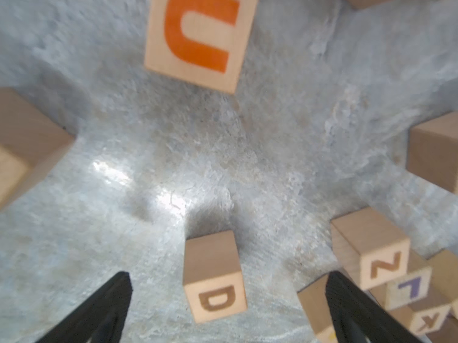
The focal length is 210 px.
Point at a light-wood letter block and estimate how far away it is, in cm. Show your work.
Position in the image: (202, 9)
Endpoints: (149, 14), (248, 38)
Apparent size = sqrt((248 - 149)**2 + (38 - 14)**2) = 102 px
Real size ~ 2.9 cm
Distance = focal length * real size / apparent size = 210 * 2.9 / 102 = 6.0 cm
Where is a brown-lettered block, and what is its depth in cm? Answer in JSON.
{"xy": [2, 143], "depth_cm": 6.7}
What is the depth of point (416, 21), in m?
0.099
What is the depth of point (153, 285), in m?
0.136
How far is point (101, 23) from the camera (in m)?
0.080
